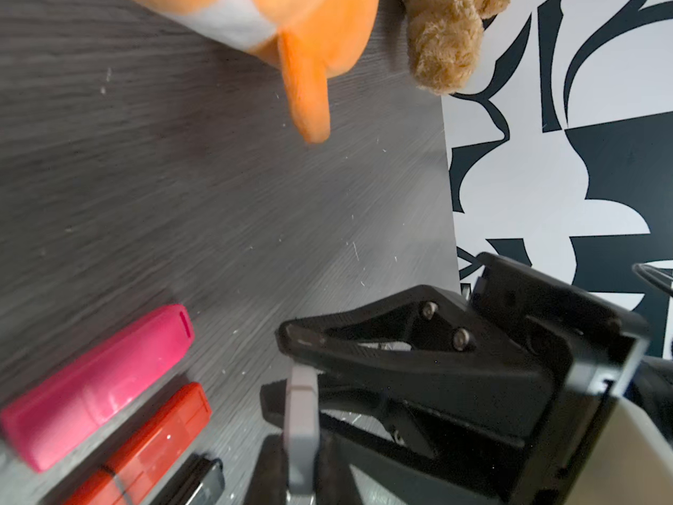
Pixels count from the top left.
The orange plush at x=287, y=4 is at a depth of 9.3 cm.
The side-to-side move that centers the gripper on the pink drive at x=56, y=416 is 6.4 cm left.
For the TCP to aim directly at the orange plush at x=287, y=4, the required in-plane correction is 0.2 cm left and 10.1 cm up.
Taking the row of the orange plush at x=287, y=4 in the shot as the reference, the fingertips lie below it.
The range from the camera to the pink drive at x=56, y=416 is 9.5 cm.
